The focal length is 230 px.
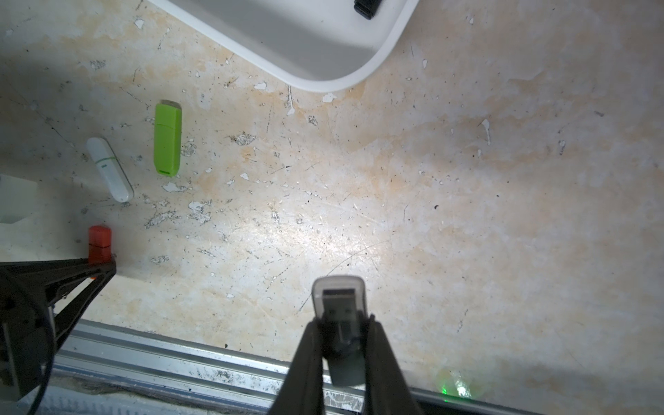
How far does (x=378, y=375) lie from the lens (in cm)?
6.7

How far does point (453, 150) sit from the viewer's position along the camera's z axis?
20.1 cm

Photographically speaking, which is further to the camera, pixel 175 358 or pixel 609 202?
pixel 175 358

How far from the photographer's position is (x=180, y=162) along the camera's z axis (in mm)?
219

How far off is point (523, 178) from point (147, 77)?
0.340 meters

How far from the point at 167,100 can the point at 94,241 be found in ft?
0.522

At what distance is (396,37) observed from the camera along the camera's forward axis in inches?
5.02

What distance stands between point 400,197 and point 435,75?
97mm

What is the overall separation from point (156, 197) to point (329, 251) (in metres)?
0.178

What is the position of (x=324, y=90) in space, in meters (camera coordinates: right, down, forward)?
(-0.008, -0.062, 0.137)

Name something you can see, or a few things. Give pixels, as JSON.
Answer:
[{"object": "grey drive", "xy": [339, 309]}]

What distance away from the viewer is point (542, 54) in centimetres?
18.1

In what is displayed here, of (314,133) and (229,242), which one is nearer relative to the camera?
(314,133)

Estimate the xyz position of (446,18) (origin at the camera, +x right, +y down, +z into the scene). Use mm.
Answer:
(84, -133, 180)

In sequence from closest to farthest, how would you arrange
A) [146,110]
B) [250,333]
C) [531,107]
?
[531,107] < [146,110] < [250,333]

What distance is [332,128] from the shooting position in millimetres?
204

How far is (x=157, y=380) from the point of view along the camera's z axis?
28.3 centimetres

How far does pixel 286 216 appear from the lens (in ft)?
0.737
